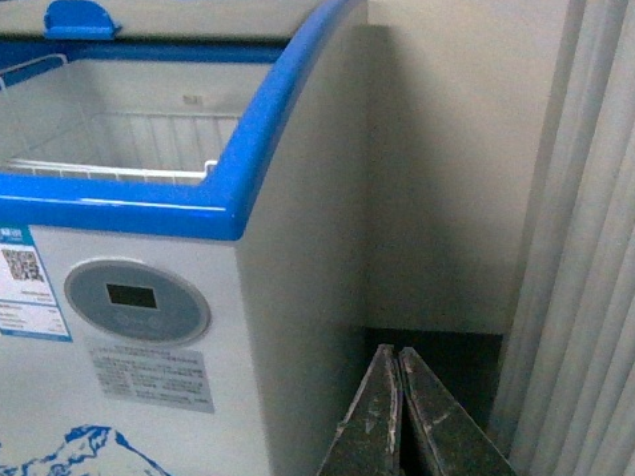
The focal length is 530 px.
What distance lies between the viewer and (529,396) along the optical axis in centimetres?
79.7

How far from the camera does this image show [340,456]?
70 millimetres

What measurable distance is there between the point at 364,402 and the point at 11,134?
81.6 centimetres

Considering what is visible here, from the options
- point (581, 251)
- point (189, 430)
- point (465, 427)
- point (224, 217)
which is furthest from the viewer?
point (581, 251)

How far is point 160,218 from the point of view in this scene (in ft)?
1.129

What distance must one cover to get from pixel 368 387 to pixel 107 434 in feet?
1.523

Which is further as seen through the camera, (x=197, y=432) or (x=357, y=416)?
(x=197, y=432)

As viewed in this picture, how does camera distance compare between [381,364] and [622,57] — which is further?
[622,57]

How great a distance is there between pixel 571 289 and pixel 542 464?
0.296 meters

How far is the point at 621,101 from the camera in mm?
544

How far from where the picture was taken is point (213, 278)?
0.361 m

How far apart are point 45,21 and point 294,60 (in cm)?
31.8

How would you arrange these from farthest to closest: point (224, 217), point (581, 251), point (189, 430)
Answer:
1. point (581, 251)
2. point (189, 430)
3. point (224, 217)

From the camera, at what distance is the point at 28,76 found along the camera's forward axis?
2.562 feet

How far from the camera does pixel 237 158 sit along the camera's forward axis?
371 millimetres

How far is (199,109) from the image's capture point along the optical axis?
90.0cm

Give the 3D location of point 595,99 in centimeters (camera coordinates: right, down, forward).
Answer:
(32.5, -16.3, 60.0)

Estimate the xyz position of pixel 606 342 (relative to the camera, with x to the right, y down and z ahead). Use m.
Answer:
(0.326, 0.118, 0.576)

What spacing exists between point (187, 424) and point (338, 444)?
16.31 inches

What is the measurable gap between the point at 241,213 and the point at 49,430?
31.2 cm

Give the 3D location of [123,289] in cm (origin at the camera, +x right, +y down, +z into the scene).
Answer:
(-13.7, 3.6, 38.2)

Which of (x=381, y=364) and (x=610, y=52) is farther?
(x=610, y=52)

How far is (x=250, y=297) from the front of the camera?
0.374 metres
